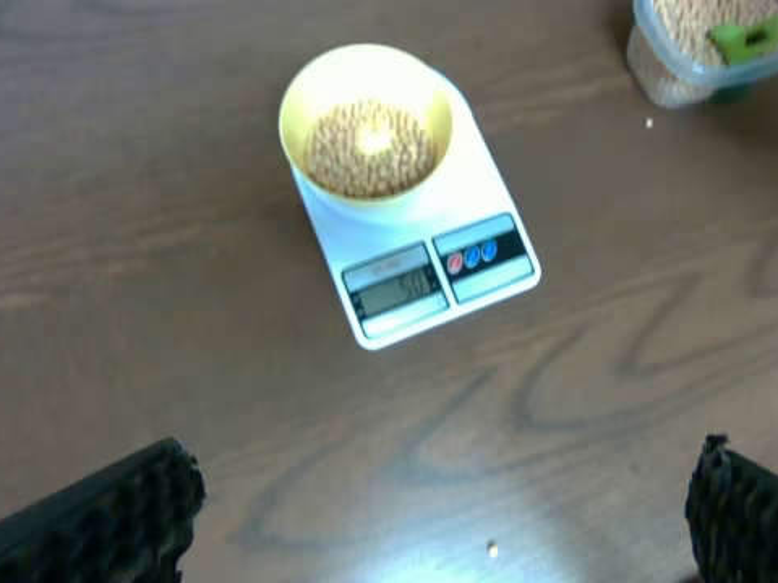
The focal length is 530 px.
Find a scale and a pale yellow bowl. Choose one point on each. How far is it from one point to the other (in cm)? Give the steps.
Scale: at (433, 258), depth ≈ 40.3 cm
Pale yellow bowl: at (360, 72), depth ≈ 38.0 cm
Offset in the image plane ≈ 14.4 cm
Depth offset = 40.3 - 38.0 = 2.3 cm
Straight-line distance = √(offset in the image plane² + depth offset²) = √(14.4² + 2.3²) = 14.6 cm
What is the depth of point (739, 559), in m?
0.08
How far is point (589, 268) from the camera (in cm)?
43.3
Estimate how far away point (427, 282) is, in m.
0.40
